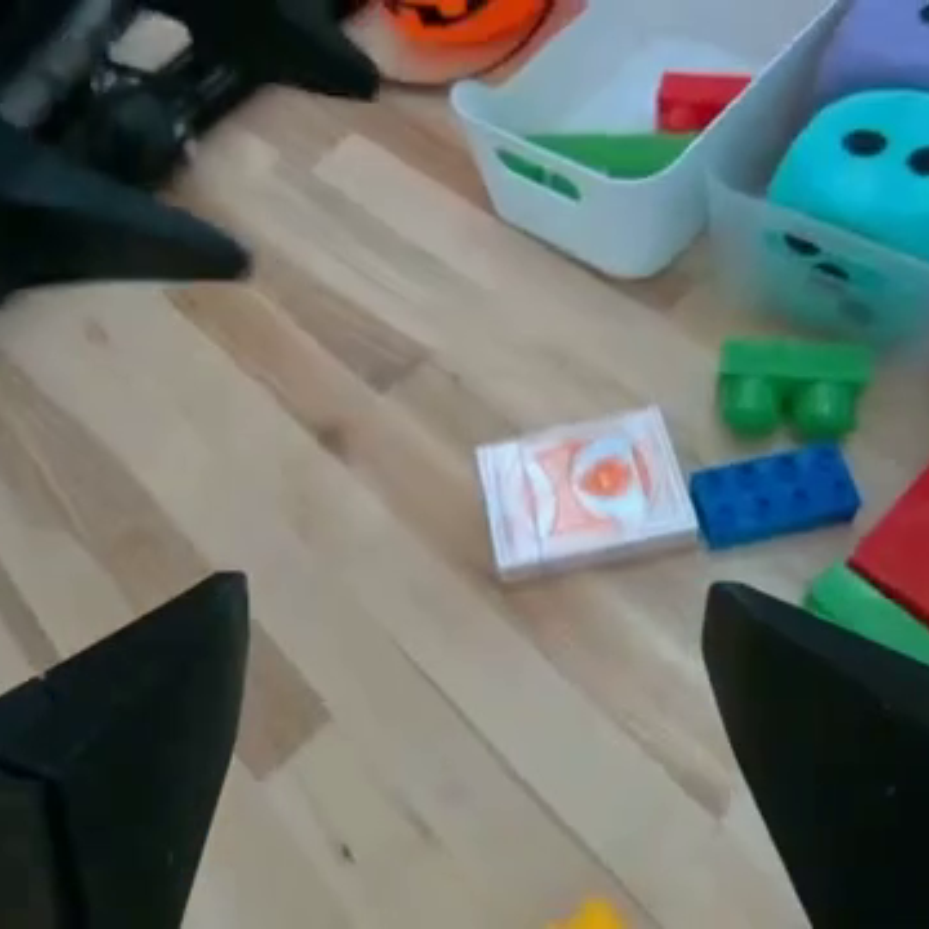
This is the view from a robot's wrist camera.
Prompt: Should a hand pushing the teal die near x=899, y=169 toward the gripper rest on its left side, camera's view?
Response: No.

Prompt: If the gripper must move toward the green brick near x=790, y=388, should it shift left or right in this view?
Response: Right.

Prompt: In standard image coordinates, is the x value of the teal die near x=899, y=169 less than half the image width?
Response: No.

